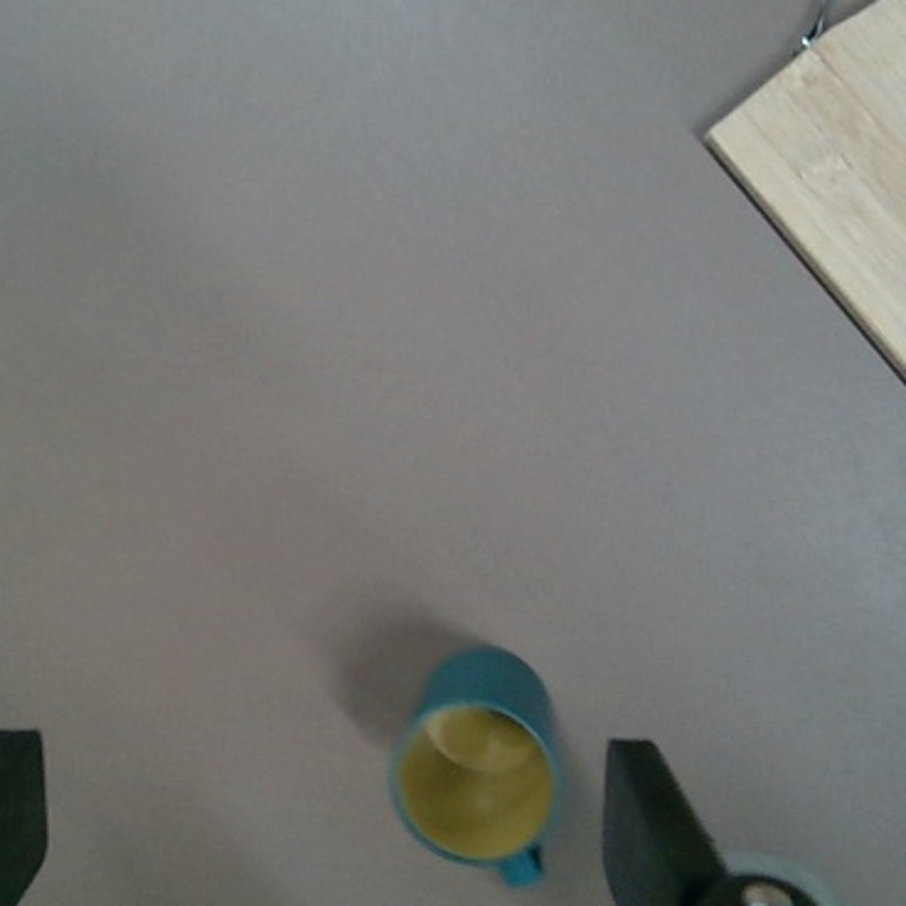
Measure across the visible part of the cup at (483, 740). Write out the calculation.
Actual size ≈ 11.3 cm
Opposite edges: (456, 859), (505, 651)
Size in pixels = √((505 − 456)² + (859 − 651)²) = 214 px
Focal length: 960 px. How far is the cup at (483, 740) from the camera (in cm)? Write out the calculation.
Depth = focal length × actual size / size in pixels = 960 × 11.3 / 214 = 50.7 cm
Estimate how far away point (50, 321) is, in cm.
57.7
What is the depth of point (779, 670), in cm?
52.2
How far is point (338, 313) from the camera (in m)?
0.55
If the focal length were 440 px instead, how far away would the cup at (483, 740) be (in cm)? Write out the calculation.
Depth = focal length × actual size / size in pixels = 440 × 11.3 / 214 = 23.2 cm
